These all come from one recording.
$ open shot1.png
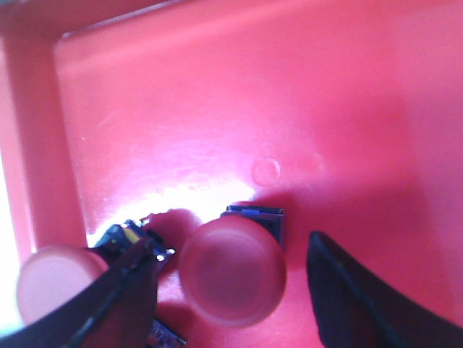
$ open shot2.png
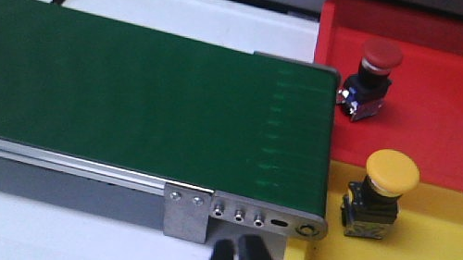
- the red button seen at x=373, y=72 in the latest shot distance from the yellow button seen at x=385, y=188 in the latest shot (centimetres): 14
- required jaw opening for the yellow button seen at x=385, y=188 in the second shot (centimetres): 4
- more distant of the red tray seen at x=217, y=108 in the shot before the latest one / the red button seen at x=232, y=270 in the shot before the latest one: red tray
